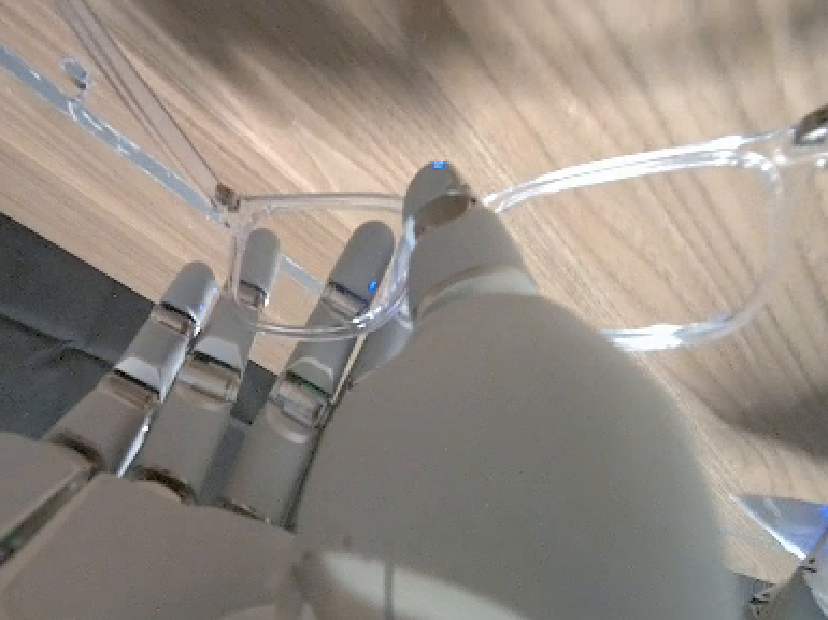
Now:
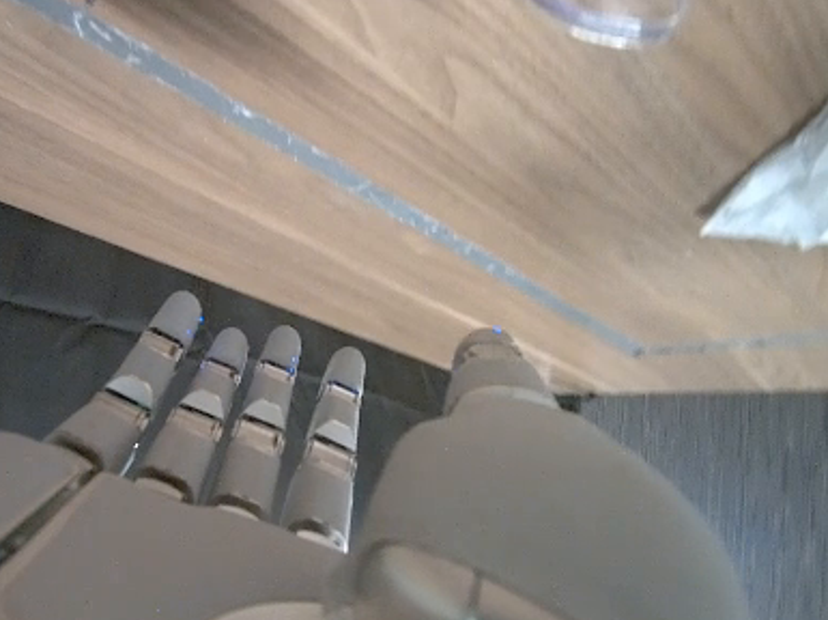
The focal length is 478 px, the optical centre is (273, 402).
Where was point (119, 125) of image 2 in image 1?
[111, 192]
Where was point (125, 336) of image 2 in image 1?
[100, 364]
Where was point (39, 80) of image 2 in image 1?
[38, 138]
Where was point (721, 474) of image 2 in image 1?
hidden
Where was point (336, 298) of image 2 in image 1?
hidden
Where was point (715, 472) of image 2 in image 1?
hidden
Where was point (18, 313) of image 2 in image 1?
out of view
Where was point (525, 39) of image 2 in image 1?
hidden
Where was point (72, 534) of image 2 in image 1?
on the gripper
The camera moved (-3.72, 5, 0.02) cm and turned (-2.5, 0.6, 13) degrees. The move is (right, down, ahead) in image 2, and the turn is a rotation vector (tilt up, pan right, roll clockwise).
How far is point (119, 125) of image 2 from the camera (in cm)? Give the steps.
Match in image 1: (111, 192)
Lens distortion: small, but non-square pixels can throw off triangulation
Estimated depth ~ 30.0 cm
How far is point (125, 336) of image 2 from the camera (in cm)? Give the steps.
Match in image 1: (100, 364)
Lens distortion: small
With the camera's turn undone = (100, 364) rotated by (2.5, -0.6, -13) degrees = (87, 384)
Parallax in y = 384 - 336 = 48 px
Pixels from centre = 384 - 402 = -18 px
Depth = (focal length * move down - pixels from centre * move ahead) / parallax = (478 * 5 - (-18) * 0.02) / 48 = (2390 - (-0.36)) / 48 = 2390.36 / 48 = 49.8 cm
